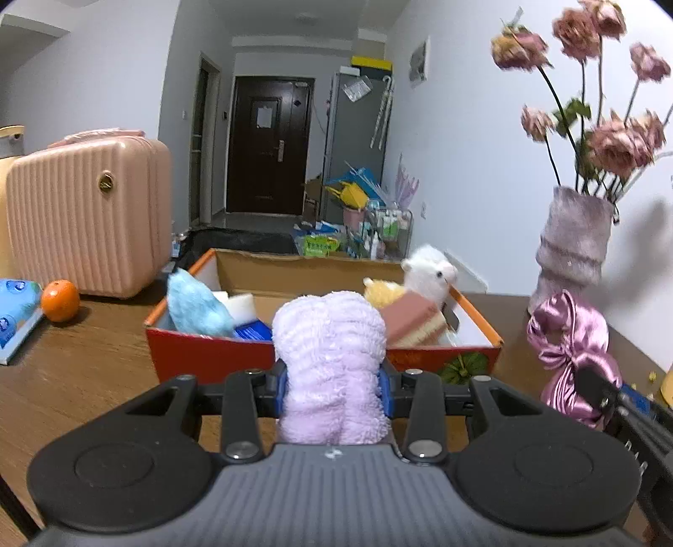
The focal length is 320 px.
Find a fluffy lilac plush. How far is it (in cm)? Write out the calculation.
Pixel: (330, 362)
Opposite edges: (286, 370), (379, 366)
Size in the image = √((379 - 286)² + (370 - 366)²) = 93 px
True size ≈ 3.7 cm
Distance from the camera = focal length × true size / size in the image = 320 × 3.7 / 93 = 12.7 cm
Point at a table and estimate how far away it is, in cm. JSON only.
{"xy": [84, 379], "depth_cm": 23.7}
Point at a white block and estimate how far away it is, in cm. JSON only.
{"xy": [242, 305], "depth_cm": 32.5}
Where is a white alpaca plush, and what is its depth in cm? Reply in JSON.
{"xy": [429, 272], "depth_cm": 34.5}
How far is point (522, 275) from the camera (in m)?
0.86
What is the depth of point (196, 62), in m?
2.43
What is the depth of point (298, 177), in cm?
447.0
